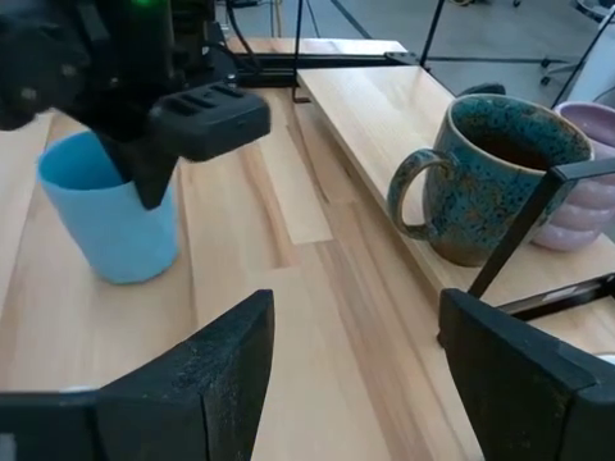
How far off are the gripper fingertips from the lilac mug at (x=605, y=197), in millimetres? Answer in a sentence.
The gap from the gripper tips to the lilac mug at (x=605, y=197) is around 302 millimetres.
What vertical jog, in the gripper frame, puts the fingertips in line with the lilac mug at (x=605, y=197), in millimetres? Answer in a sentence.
The TCP, moving up or down in gripper coordinates to center on the lilac mug at (x=605, y=197), needs to go 31 millimetres down.
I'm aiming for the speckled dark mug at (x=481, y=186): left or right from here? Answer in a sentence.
To reach the speckled dark mug at (x=481, y=186), the hand has to go right.
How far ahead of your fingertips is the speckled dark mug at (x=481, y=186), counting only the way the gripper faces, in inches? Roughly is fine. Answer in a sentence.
The fingertips would draw level with the speckled dark mug at (x=481, y=186) after a forward move of 7 inches.
